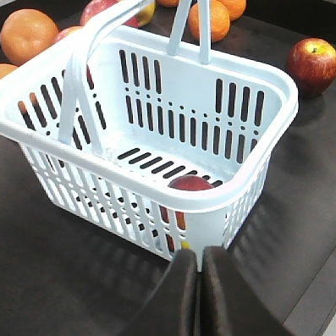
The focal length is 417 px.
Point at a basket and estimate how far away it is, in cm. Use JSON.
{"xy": [107, 168], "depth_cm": 32.7}
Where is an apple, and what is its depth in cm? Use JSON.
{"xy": [190, 183], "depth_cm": 41.3}
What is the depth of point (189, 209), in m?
0.312
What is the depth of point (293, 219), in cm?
47.4
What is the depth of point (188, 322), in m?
0.080
